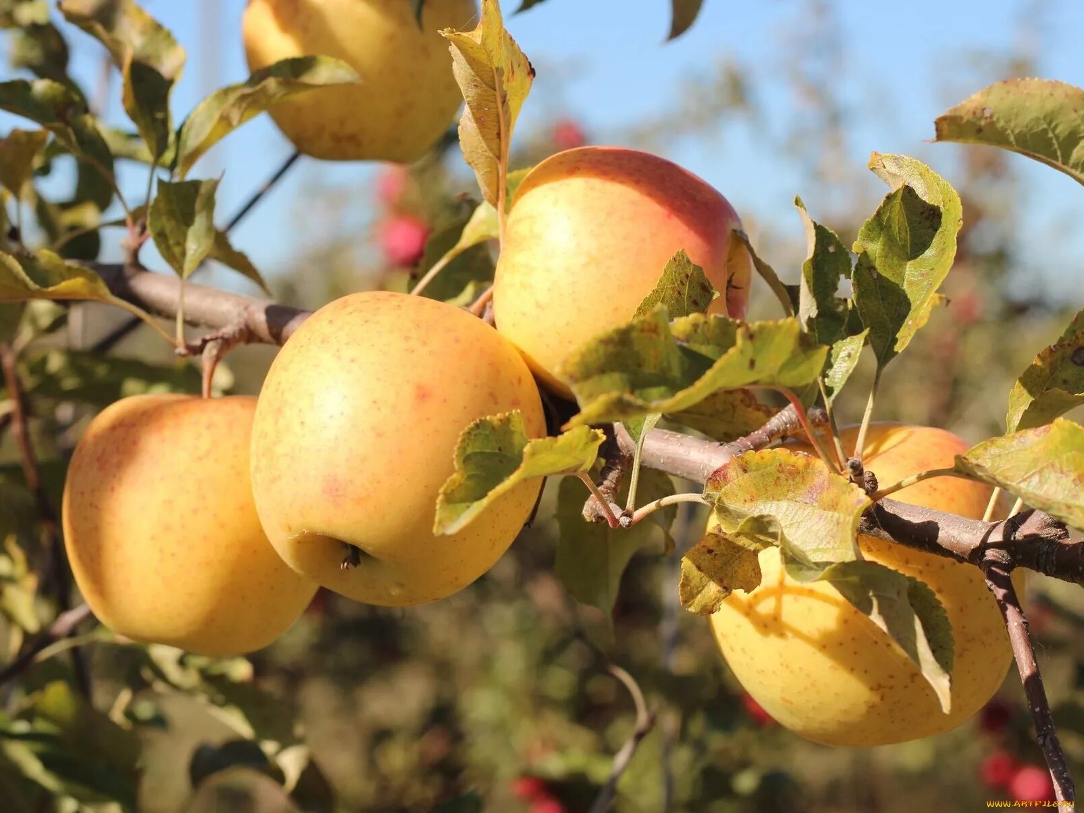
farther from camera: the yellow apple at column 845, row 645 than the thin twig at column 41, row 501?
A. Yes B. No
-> B. No
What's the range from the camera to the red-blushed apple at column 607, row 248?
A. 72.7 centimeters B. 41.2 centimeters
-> B. 41.2 centimeters
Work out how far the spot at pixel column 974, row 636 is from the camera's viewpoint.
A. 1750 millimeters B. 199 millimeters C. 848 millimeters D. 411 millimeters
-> D. 411 millimeters
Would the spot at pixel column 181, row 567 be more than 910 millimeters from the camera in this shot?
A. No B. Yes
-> A. No
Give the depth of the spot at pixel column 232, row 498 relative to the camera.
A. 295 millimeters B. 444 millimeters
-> B. 444 millimeters
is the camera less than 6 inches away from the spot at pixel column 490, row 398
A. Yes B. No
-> B. No
